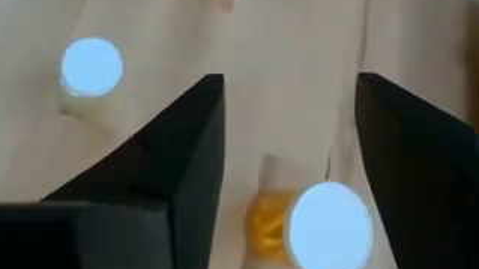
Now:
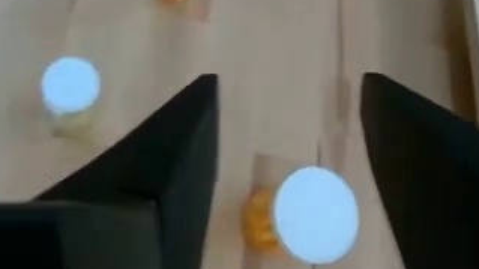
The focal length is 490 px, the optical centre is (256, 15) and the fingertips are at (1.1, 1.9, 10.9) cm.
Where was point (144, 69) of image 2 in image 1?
[161, 53]
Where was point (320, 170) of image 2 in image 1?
[339, 186]
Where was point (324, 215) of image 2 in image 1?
[337, 231]
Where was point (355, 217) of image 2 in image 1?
[368, 235]
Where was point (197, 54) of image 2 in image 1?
[216, 44]
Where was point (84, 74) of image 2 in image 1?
[108, 55]
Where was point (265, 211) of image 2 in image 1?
[272, 218]
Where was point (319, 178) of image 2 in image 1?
[336, 194]
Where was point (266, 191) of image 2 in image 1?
[273, 197]
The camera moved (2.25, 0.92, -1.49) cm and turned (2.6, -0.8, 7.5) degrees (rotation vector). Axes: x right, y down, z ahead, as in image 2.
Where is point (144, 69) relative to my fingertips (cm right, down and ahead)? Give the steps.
Same point in image 1: (161, 53)
Lens distortion: small
Corrected for the turn = (161, 53) rotated by (-2.6, 0.8, -7.5) degrees = (175, 87)
Parallax in x = 175 - 144 = 31 px
Pixels from centre = 175 - 256 = -81 px
Depth = (focal length * move right - pixels from centre * move ahead) / parallax = (490 * 2.25 - (-81) * (-1.49)) / 31 = (1102.5 - 120.69) / 31 = 981.81 / 31 = 31.7 cm
Right of the camera = (x - centre x) * depth / focal length = (144 - 256) * 31.7 / 490 = -7.2 cm
Down from the camera = (y - centre y) * depth / focal length = (69 - 15) * 31.7 / 490 = 3.5 cm
From the fingertips = (right, down, depth) - fingertips = (-7.2, 3.5, 31.7) - (1.1, 1.9, 10.9) = (-8.3, 1.6, 20.8) cm
If I closed now, would that point be between the fingertips? no
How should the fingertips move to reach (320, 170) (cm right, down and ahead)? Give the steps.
Same point in image 1: (339, 186)
Lens distortion: small
Corrected for the turn = (339, 186) rotated by (-2.6, 0.8, -7.5) degrees = (371, 199)
Parallax in x = 371 - 320 = 51 px
Pixels from centre = 371 - 256 = 115 px
Depth = (focal length * move right - pixels from centre * move ahead) / parallax = (490 * 2.25 - 115 * (-1.49)) / 51 = (1102.5 - (-171.35)) / 51 = 1273.85 / 51 = 25.0 cm
Right of the camera = (x - centre x) * depth / focal length = (320 - 256) * 25.0 / 490 = 3.3 cm
Down from the camera = (y - centre y) * depth / focal length = (170 - 15) * 25.0 / 490 = 7.9 cm
From the fingertips = (right, down, depth) - fingertips = (3.3, 7.9, 25.0) - (1.1, 1.9, 10.9) = (2.2, 6.0, 14.1) cm
If I closed now, would that point be between the fingertips? no
